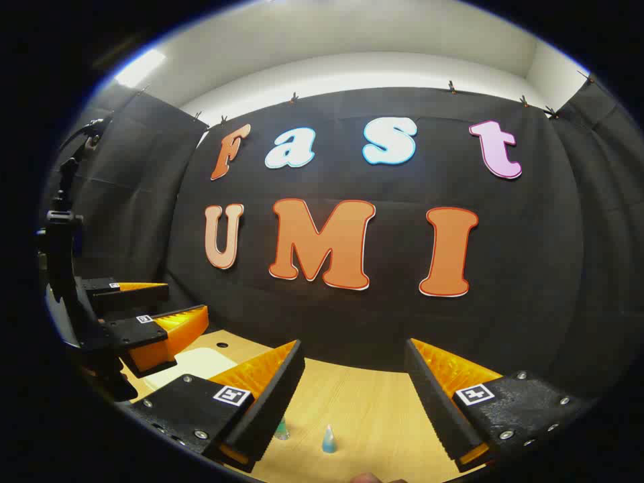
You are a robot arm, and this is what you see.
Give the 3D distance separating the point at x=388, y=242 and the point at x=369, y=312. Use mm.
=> That's roughly 251 millimetres.
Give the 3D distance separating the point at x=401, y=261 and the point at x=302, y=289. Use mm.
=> That's roughly 336 millimetres.
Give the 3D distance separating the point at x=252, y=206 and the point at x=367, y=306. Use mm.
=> That's roughly 585 millimetres.
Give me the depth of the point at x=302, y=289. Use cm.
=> Close to 69.7 centimetres.
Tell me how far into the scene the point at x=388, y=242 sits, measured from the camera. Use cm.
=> Depth: 59.3 centimetres.
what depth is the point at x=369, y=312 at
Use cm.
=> Roughly 61.4 centimetres.
